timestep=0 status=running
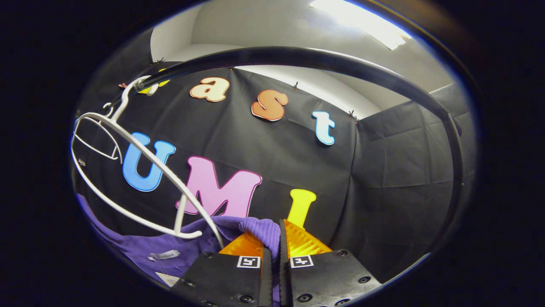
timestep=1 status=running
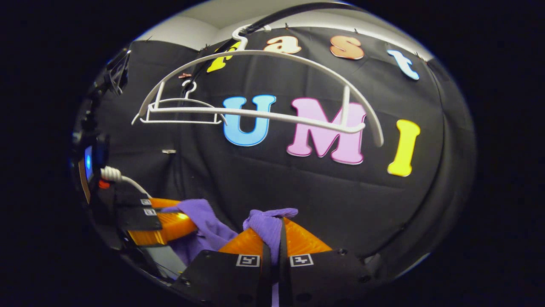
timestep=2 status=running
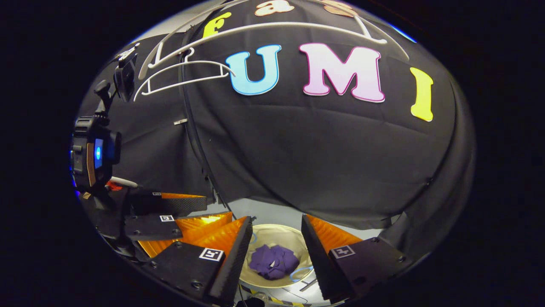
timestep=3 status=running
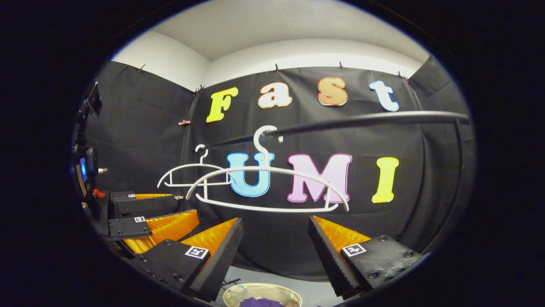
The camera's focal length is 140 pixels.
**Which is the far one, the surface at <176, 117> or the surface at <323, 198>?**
the surface at <176, 117>

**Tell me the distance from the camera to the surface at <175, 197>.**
0.689 m

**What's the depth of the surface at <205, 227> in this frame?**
0.731 m

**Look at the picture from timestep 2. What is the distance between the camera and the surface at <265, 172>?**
0.704 m

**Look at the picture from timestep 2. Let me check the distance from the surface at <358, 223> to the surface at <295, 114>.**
0.781 m

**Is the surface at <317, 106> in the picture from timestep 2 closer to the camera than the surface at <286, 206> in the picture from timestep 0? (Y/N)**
Y

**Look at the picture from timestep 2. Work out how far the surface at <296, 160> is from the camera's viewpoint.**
0.602 m

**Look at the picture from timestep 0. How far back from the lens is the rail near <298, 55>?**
0.066 m

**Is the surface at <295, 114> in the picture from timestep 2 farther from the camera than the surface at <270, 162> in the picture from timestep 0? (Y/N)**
N

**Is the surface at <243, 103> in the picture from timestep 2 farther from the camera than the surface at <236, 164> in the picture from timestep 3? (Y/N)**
N

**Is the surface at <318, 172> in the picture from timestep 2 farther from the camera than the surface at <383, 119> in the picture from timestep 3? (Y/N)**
Y

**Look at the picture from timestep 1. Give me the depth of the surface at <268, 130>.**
0.555 m

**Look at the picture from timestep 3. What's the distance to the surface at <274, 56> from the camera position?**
1.261 m

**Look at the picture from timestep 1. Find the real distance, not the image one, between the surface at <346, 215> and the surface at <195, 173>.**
0.844 m

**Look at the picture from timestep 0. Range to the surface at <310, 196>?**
0.637 m

